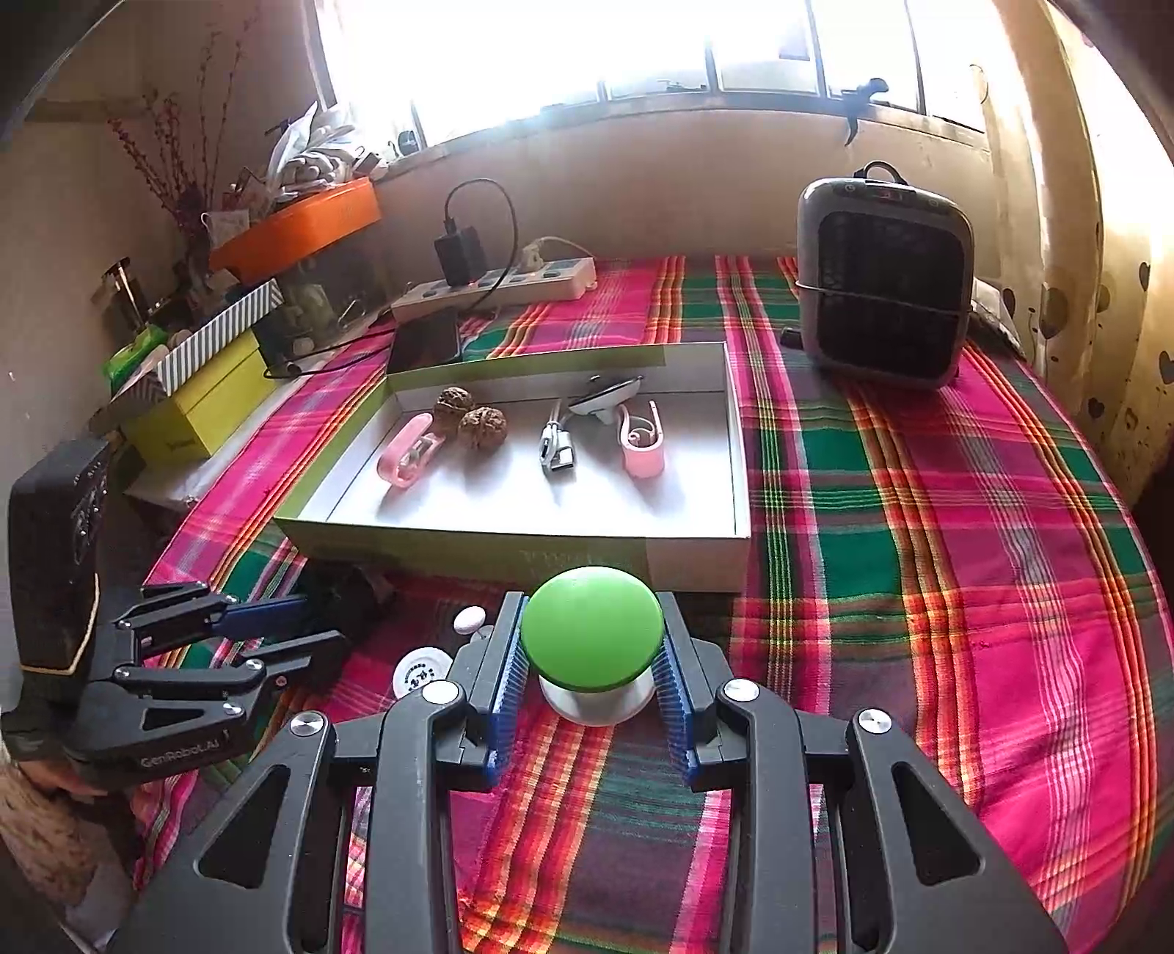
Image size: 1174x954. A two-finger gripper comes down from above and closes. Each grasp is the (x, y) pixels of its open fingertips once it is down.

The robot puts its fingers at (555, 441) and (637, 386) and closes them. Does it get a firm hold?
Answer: No

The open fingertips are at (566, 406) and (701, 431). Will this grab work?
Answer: Yes

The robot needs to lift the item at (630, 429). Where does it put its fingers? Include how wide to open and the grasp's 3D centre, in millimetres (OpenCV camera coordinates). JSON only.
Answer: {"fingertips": [[599, 449], [668, 410]], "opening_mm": 49, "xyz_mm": [29, -35, 250]}

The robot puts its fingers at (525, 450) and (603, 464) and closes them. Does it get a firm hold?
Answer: Yes

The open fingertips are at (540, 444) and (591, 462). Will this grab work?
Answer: Yes

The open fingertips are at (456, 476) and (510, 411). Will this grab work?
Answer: Yes

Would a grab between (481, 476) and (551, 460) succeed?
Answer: No

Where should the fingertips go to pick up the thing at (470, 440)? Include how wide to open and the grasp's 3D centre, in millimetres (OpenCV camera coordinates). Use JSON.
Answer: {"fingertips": [[453, 454], [521, 429]], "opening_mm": 44, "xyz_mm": [-59, -31, 269]}

